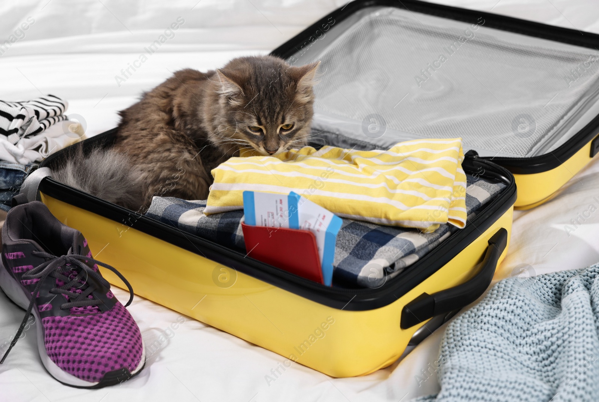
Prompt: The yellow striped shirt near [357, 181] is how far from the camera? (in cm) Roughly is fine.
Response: 86 centimeters

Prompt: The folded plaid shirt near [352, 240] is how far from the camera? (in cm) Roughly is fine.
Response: 82 centimeters

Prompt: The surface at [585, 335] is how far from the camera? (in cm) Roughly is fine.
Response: 77 centimeters

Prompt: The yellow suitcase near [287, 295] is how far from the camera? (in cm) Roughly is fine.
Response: 78 centimeters

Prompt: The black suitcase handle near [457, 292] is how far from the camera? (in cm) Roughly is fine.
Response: 81 centimeters

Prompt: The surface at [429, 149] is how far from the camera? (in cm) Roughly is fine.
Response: 91 centimeters

